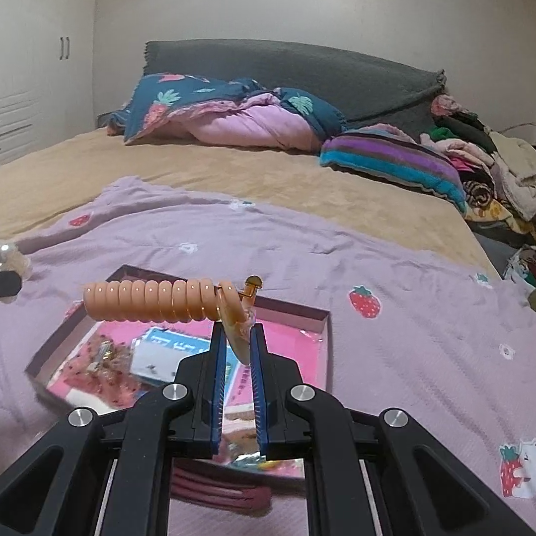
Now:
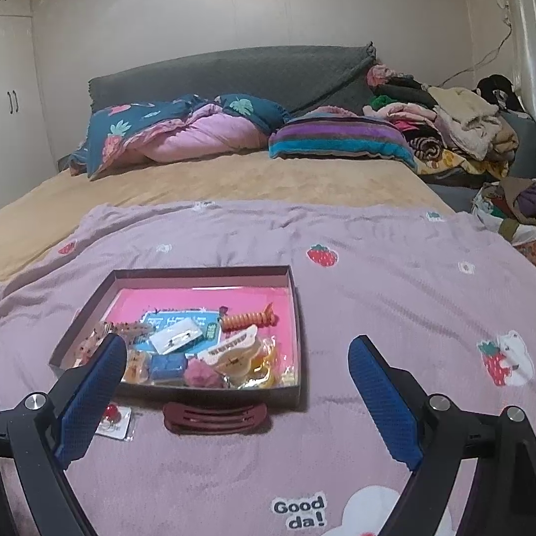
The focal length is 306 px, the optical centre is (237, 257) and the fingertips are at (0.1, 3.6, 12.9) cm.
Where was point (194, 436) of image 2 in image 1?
[181, 502]
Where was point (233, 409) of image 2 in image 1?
[232, 483]
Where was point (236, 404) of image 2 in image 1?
[237, 480]
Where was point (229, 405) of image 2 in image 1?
[228, 479]
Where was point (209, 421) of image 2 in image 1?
[201, 491]
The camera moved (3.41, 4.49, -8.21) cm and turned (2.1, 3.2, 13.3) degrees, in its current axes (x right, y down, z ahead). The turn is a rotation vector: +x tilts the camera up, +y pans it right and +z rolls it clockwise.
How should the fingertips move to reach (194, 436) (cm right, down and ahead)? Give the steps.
Match in image 1: (181, 502)
Lens distortion: too large to triangulate
Estimated depth ≈ 27.2 cm
Right of the camera ≈ -4.4 cm
Down from the camera ≈ 18.3 cm
From the fingertips = (right, down, depth) − fingertips = (-4.4, 18.3, 27.2) − (0.1, 3.6, 12.9) = (-4.5, 14.7, 14.3) cm
Between the fingers? no
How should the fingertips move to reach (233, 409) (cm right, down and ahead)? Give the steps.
Match in image 1: (232, 483)
Lens distortion: too large to triangulate
Estimated depth ≈ 28.7 cm
Right of the camera ≈ -0.5 cm
Down from the camera ≈ 15.6 cm
From the fingertips = (right, down, depth) − fingertips = (-0.5, 15.6, 28.7) − (0.1, 3.6, 12.9) = (-0.6, 12.0, 15.8) cm
Between the fingers? no
